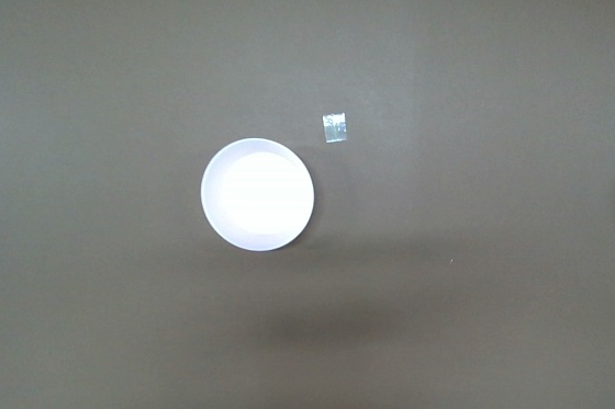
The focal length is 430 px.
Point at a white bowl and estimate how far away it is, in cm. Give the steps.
Location: (257, 195)
Opposite edges: (201, 194), (313, 194)
Size in the image = 313 - 201 = 112 px
Actual size ≈ 12.3 cm
Depth = focal length × actual size / size in the image = 430 × 12.3 / 112 = 47.2 cm
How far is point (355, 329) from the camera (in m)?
0.530
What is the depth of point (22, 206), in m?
0.492
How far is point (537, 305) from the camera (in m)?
0.526
